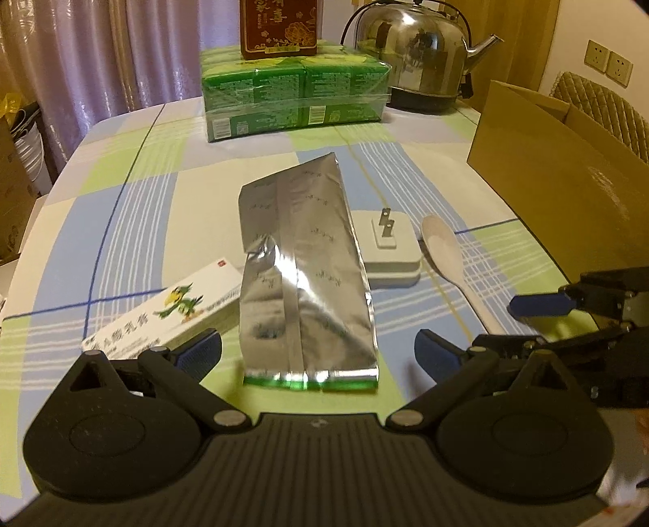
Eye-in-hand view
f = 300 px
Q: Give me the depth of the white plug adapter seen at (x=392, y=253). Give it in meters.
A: Somewhere near 0.220 m.
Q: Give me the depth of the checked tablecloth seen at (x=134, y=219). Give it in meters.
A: Somewhere near 0.267 m.
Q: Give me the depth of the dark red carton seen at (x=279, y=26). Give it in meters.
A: Somewhere near 0.322 m.
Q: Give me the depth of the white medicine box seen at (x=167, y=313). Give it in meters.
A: Somewhere near 0.176 m.
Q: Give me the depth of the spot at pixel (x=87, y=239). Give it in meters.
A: Somewhere near 0.245 m.
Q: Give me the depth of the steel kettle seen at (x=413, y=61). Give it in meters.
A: Somewhere near 0.433 m.
